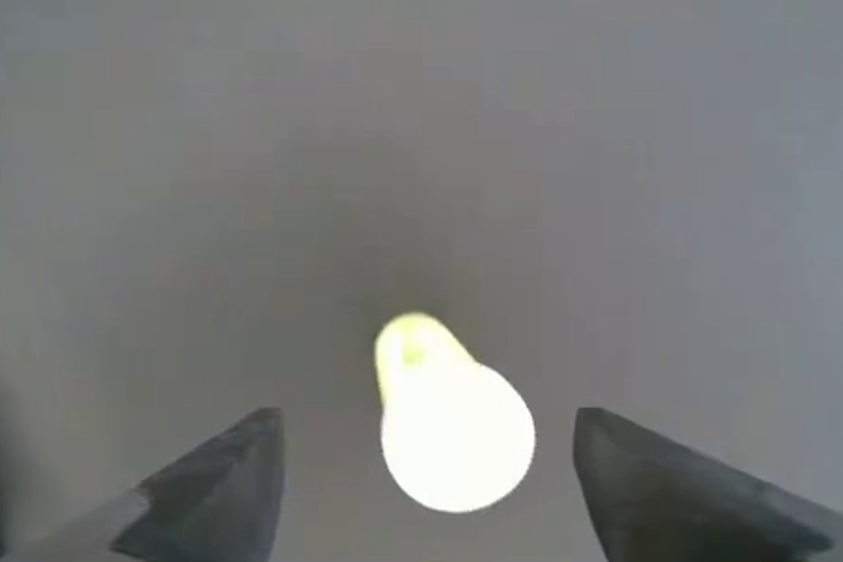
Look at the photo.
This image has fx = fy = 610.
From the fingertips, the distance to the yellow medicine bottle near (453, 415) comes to 8 millimetres.
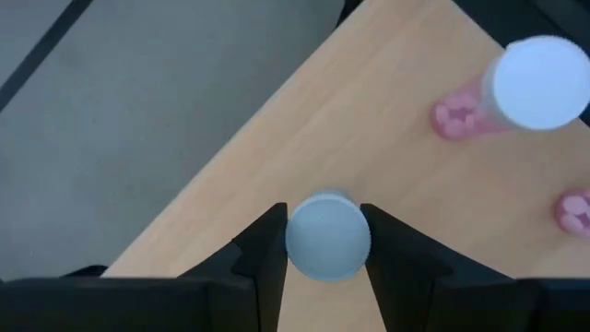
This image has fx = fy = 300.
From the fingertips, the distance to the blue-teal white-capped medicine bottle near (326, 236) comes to 26 millimetres.
